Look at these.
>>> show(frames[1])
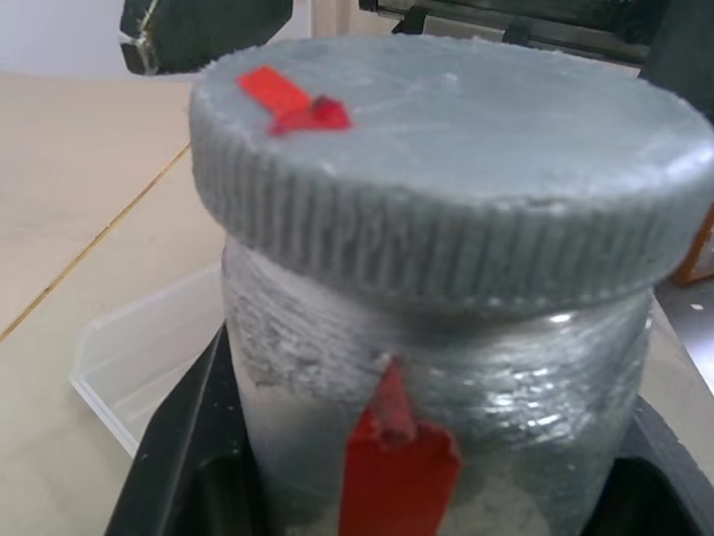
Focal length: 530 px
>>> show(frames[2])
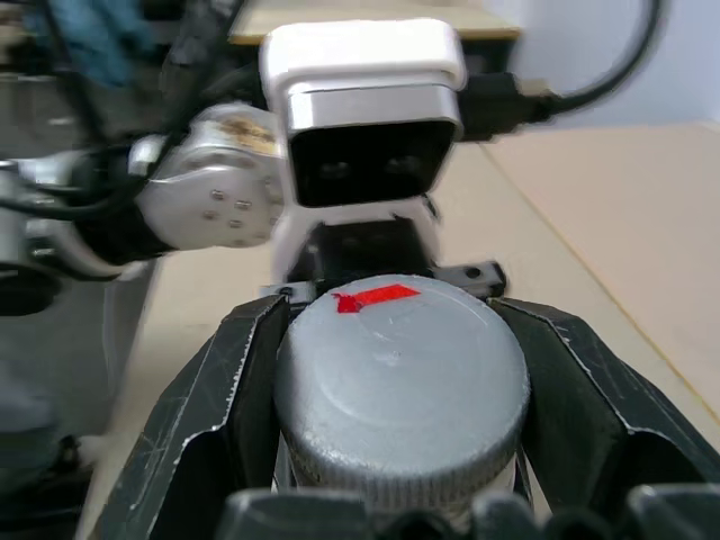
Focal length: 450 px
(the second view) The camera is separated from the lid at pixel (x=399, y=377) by 7.9 cm.
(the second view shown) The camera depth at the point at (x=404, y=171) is 12.0 cm.
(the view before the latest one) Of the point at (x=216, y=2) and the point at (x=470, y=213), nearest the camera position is the point at (x=470, y=213).
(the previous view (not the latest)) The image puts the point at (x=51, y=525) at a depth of 18.9 cm.
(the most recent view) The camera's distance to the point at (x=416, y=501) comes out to 6.7 cm.
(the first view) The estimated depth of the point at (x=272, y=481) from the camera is 6.0 cm.
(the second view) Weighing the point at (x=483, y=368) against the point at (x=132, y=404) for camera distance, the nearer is the point at (x=483, y=368).
